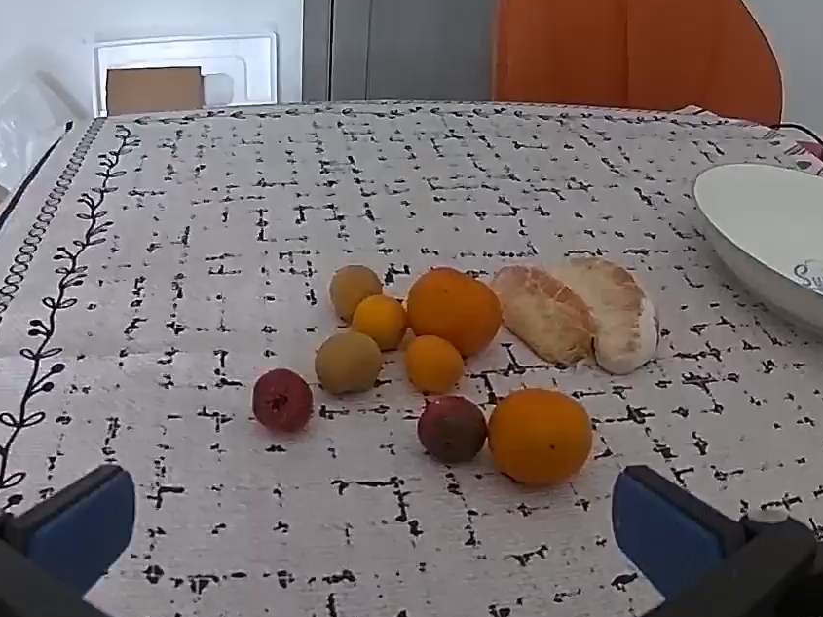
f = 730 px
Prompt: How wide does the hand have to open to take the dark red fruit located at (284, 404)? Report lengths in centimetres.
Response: 2.3

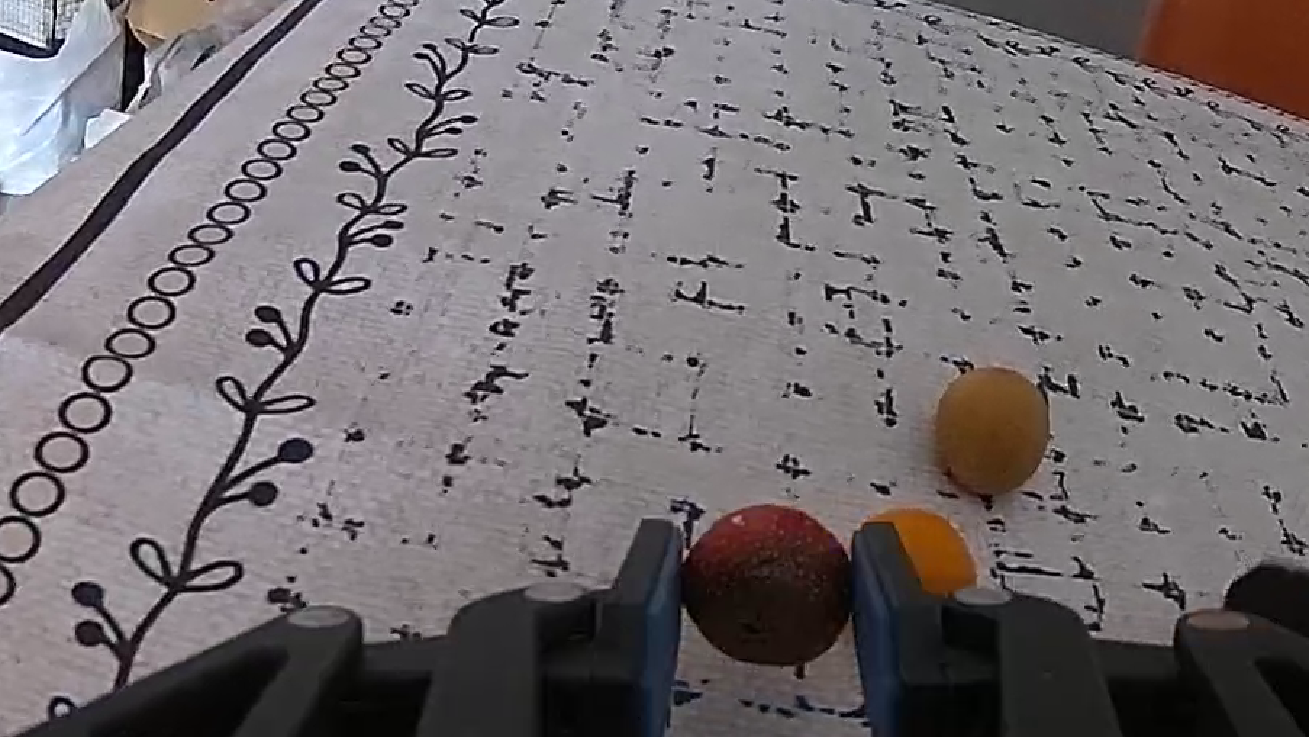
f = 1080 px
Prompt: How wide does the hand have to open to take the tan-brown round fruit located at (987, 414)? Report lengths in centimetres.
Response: 2.5

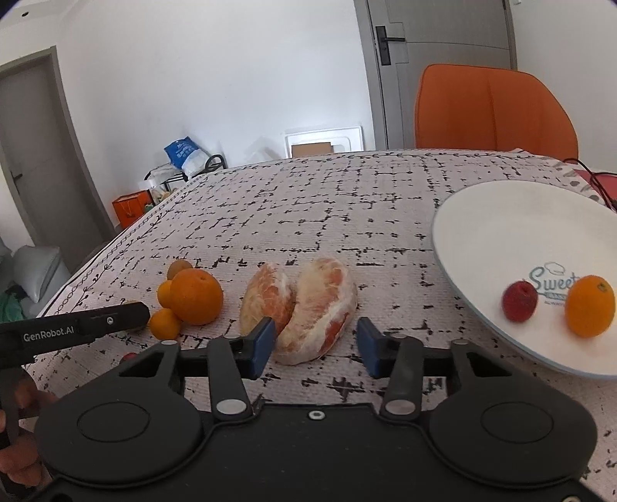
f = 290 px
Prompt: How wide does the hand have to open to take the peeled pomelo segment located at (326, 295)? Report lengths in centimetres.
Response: 3.4

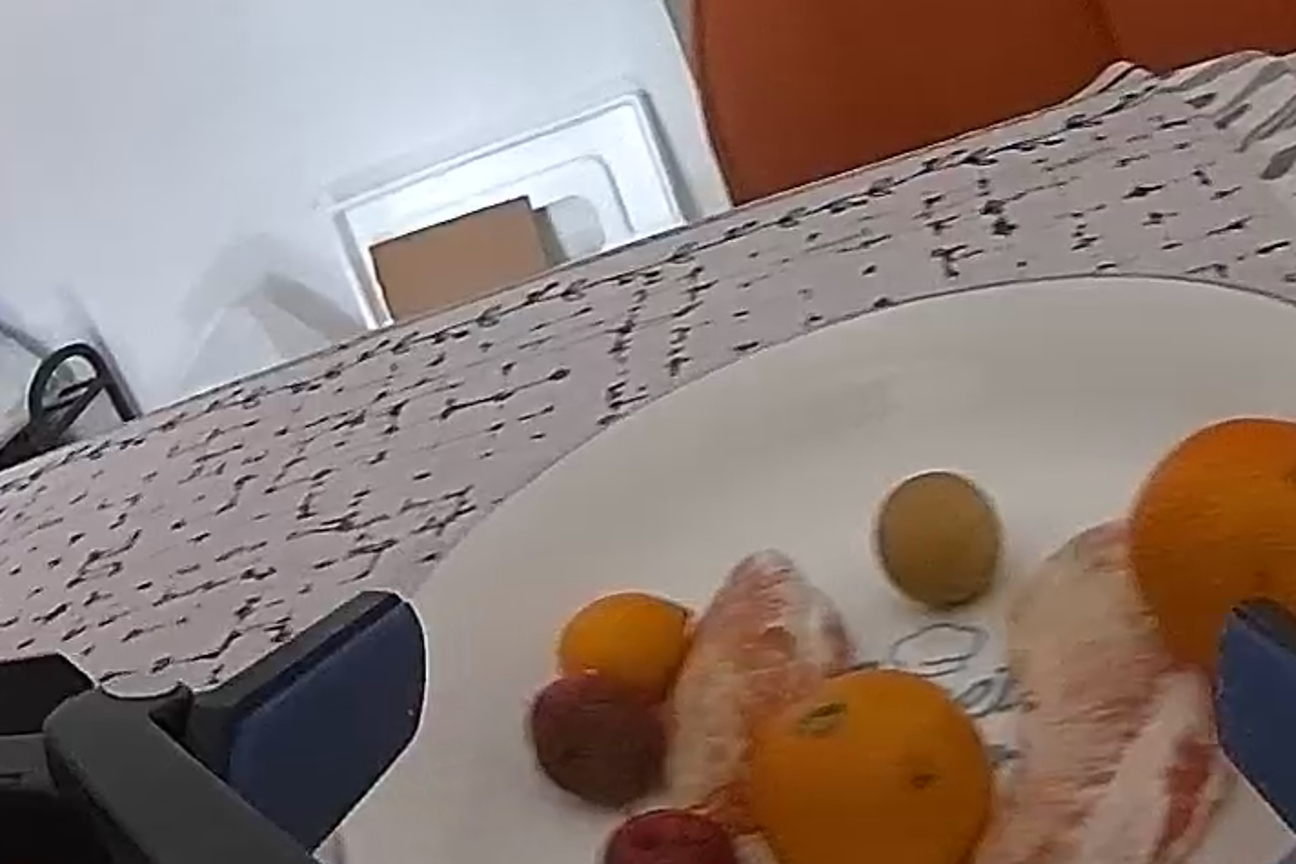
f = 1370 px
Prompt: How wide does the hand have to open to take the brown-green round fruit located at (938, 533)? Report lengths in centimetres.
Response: 2.5

